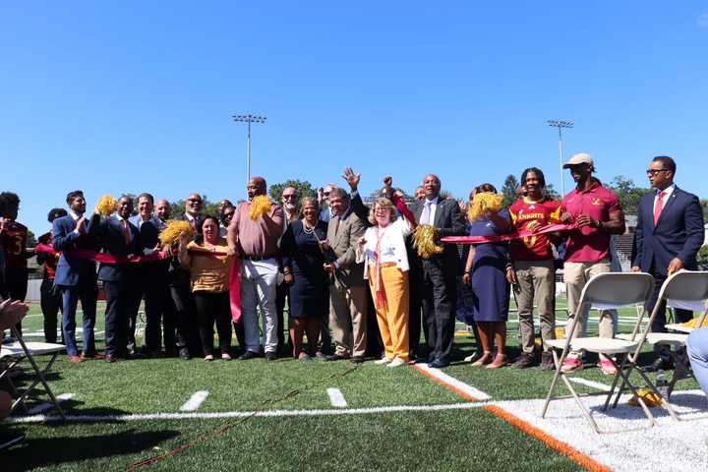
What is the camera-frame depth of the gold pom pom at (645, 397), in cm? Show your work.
Edges: (628, 400), (661, 402)
True size across the line of sight ≈ 28.5 cm
Size in the image = √((661 - 628)² + (402 - 400)²) = 33 px
Focal length ≈ 520 px
Distance from the camera = focal length · true size / size in the image = 520 · 28.5 / 33 = 449.1 cm
